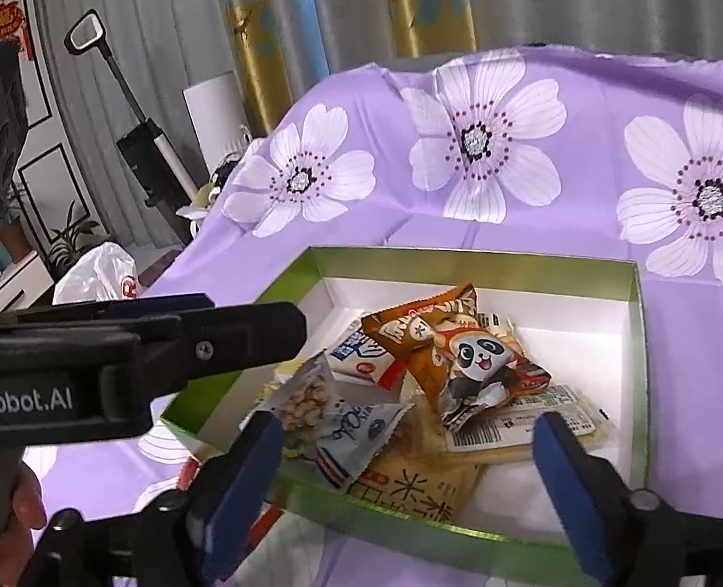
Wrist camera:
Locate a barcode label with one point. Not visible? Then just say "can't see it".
(517, 429)
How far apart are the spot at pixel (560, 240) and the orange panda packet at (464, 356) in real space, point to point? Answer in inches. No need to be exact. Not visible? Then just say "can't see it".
11 inches
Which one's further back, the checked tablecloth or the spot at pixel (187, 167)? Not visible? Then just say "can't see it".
can't see it
